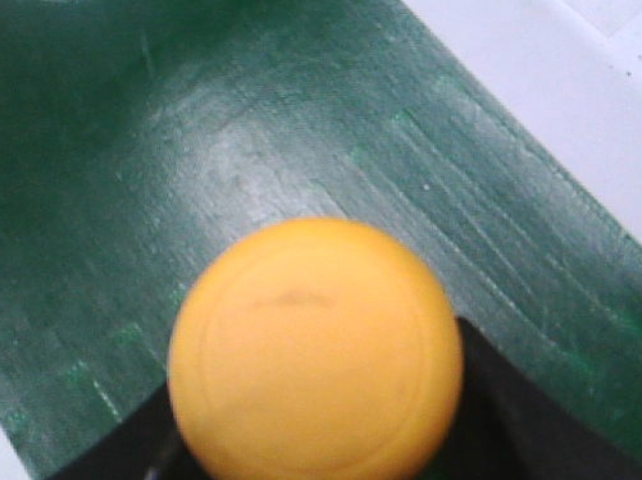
- distance camera to the yellow button (inches): 3.0
- alignment offset from the gripper's centerline to the yellow button (inches; count right and up as positive): -0.2, +1.1
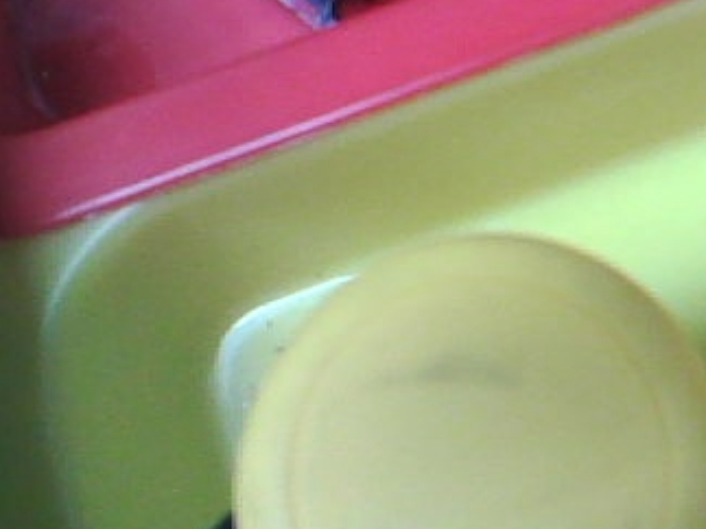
- distance camera to the red tray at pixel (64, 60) (inches): 7.2
- alignment offset from the gripper's centerline to the yellow button (inches; count right and up as positive): -0.2, +1.0
